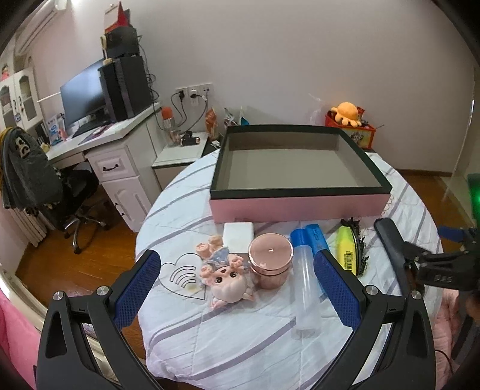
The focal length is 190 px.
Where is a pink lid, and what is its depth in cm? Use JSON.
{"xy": [270, 252], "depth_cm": 17.2}
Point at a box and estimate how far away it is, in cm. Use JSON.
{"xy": [275, 172], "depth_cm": 34.7}
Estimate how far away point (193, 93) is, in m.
1.04
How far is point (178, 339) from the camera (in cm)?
14.7
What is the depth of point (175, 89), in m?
1.03
